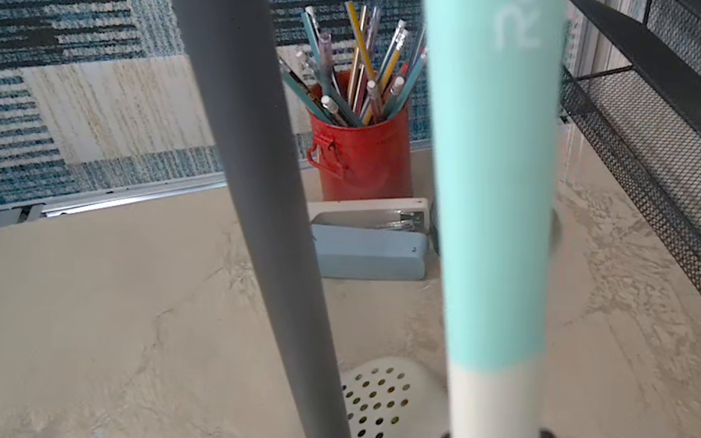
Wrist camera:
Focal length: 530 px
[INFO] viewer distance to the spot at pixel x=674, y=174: 20.3 in
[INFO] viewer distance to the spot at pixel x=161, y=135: 26.2 in
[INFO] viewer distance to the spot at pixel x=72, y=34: 22.9 in
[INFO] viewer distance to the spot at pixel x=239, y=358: 18.2 in
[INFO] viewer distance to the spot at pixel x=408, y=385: 14.8 in
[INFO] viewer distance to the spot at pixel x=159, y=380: 18.2 in
